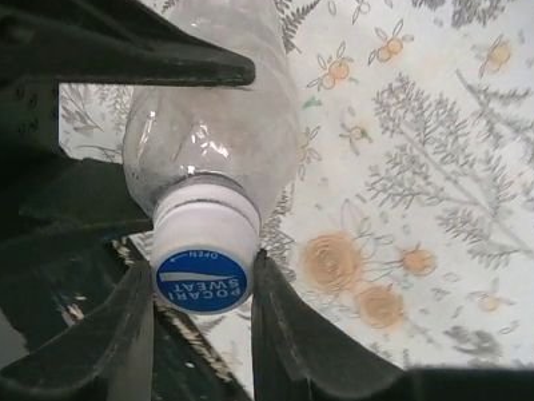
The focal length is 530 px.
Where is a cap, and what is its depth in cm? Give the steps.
Location: (206, 222)
Edges: (199, 313), (210, 181)
Apparent size = sqrt((210 - 199)^2 + (313 - 181)^2) = 132 px
Actual size ≈ 3.7 cm
Distance = focal length * actual size / apparent size = 530 * 3.7 / 132 = 14.9 cm
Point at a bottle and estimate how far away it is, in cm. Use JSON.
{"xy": [208, 153], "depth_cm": 16.3}
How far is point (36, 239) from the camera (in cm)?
17.5
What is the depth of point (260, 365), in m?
0.104
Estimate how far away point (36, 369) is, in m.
0.072
